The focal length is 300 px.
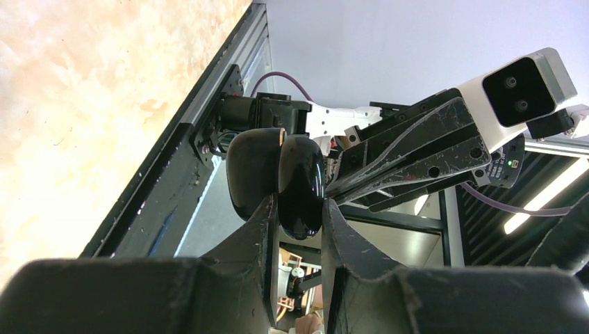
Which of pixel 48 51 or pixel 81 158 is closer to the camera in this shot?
pixel 48 51

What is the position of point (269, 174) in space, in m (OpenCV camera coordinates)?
(-0.014, 0.003, 0.142)

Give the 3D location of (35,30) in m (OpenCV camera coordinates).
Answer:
(-0.187, -0.097, 0.211)

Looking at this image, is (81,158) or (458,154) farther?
(81,158)

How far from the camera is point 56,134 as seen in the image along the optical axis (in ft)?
0.78

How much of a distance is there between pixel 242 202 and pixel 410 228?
16.044ft

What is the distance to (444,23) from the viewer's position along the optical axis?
24.74 inches

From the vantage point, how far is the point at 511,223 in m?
3.23

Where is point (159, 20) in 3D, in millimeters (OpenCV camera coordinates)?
(-159, -166, 338)

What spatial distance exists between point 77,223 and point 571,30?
0.87m

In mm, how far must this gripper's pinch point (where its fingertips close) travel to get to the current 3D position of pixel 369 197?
122

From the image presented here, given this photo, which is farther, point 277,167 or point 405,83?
point 405,83

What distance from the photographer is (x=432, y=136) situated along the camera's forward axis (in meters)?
0.22

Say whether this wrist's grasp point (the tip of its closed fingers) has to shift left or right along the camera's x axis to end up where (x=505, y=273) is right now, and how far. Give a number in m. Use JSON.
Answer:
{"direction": "right", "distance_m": 0.023}

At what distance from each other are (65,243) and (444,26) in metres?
0.73

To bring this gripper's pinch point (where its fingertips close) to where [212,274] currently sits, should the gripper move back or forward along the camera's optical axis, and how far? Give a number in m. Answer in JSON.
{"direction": "back", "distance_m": 0.107}

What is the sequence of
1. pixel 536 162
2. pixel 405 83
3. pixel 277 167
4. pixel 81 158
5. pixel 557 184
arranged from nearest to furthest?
pixel 277 167 → pixel 81 158 → pixel 405 83 → pixel 557 184 → pixel 536 162

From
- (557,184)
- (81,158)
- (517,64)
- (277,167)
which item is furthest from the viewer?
(557,184)

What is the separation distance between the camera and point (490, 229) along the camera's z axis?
356.8 cm

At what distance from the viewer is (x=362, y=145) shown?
0.25 meters

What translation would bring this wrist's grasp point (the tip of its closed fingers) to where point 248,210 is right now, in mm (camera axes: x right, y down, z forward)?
(-25, 2, -1)

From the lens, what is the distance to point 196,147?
450 millimetres

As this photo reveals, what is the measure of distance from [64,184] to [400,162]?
27.4 centimetres

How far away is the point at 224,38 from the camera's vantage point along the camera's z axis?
0.51 meters

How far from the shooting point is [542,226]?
111.08 inches

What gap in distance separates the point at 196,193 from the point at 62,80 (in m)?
0.27

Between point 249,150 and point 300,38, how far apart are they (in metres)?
0.66
